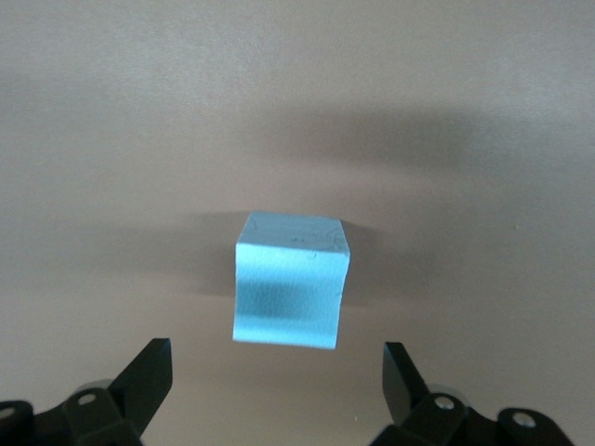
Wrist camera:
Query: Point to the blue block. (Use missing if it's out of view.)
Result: 289,283
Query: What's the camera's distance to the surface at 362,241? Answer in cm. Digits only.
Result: 24
